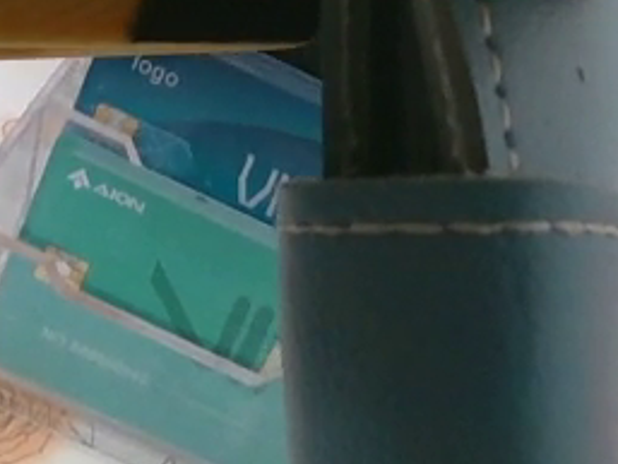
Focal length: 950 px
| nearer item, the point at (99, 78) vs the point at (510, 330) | The point at (510, 330) |
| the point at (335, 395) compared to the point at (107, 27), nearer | The point at (335, 395) |
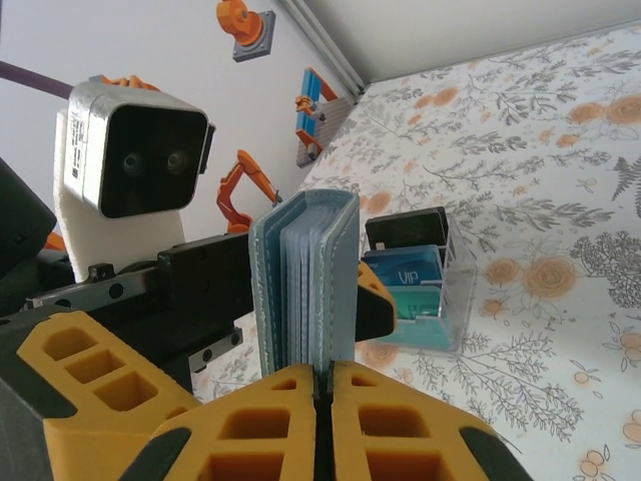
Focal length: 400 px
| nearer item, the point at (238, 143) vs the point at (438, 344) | The point at (438, 344) |
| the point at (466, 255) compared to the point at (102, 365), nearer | The point at (102, 365) |
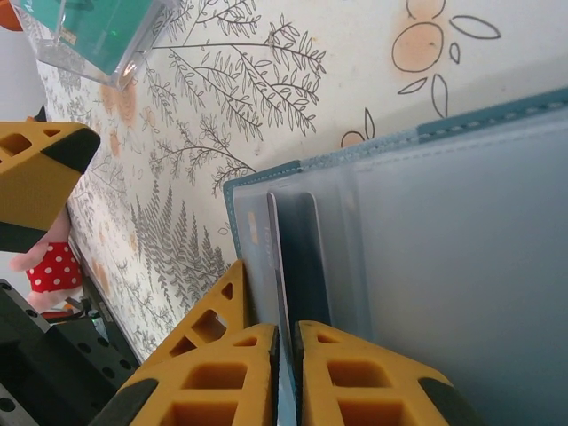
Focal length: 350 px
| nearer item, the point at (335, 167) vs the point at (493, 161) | The point at (493, 161) |
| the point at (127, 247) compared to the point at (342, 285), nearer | The point at (342, 285) |
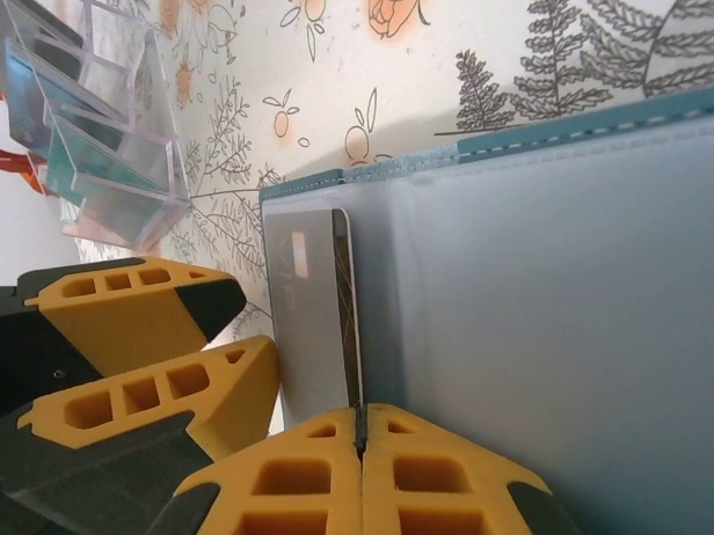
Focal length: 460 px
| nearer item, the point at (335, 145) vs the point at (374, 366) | The point at (374, 366) |
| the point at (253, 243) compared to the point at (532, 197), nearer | The point at (532, 197) |
